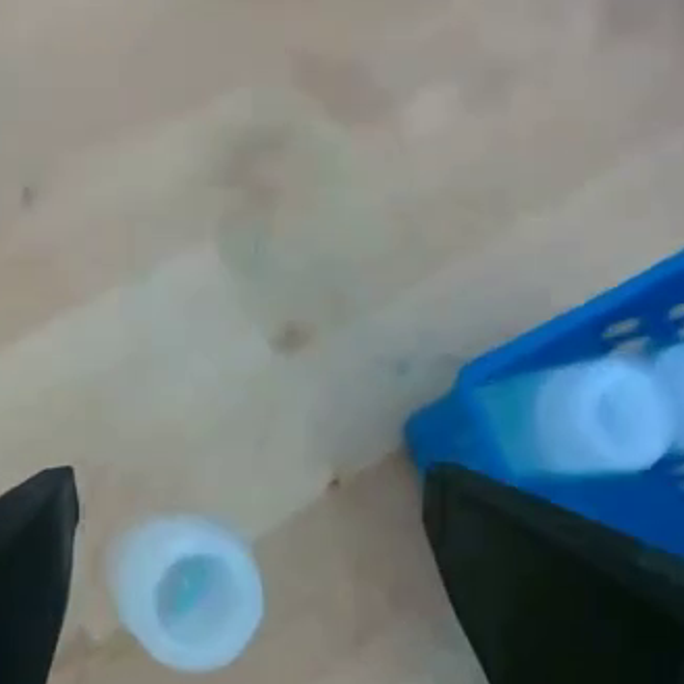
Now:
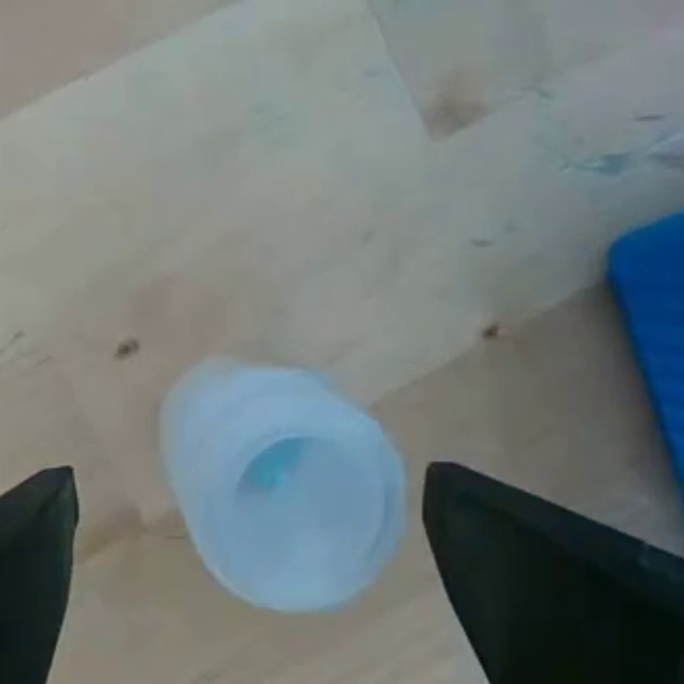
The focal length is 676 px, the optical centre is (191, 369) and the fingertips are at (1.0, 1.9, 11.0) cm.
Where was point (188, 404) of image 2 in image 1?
[123, 548]
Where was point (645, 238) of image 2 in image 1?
[422, 416]
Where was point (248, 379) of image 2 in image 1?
[164, 527]
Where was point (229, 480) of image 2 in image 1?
[155, 582]
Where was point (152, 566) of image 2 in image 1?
[101, 679]
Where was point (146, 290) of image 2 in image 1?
[91, 470]
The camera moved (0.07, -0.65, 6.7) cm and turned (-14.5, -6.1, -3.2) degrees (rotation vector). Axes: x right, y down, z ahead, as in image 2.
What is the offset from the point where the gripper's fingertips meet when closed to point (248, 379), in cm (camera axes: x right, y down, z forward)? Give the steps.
Match in image 1: (164, 527)
Lens distortion: small, but the parallax is too slight for a reliable depth
Depth by eye ≈ 14.2 cm
Right of the camera = (x - centre x) * depth / focal length = (248 - 191) * 14.2 / 676 = 1.2 cm
Down from the camera = (y - centre y) * depth / focal length = (379 - 369) * 14.2 / 676 = 0.2 cm
Offset = (right, down, depth) - fingertips = (1.2, 0.2, 14.2) - (1.0, 1.9, 11.0) = (0.2, -1.7, 3.2) cm
Between the fingers? no
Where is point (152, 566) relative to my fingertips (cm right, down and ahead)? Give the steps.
Match in image 1: (101, 679)
Lens distortion: small
Corrected for the turn = (101, 679) rotated by (14.5, 6.1, 3.2) degrees = (167, 485)
Parallax in y = 485 - 566 = -81 px
Pixels from centre = 485 - 369 = 116 px
Depth = (focal length * move down - pixels from centre * move ahead) / parallax = (676 * (-0.65) - 116 * 6.7) / (-81) = (-439.4 - 777.2) / (-81) = -1216.6 / (-81) = 15.0 cm
Right of the camera = (x - centre x) * depth / focal length = (152 - 191) * 15.0 / 676 = -0.9 cm
Down from the camera = (y - centre y) * depth / focal length = (566 - 369) * 15.0 / 676 = 4.4 cm
Offset = (right, down, depth) - fingertips = (-0.9, 4.4, 15.0) - (1.0, 1.9, 11.0) = (-1.9, 2.5, 4.0) cm
Between the fingers? no
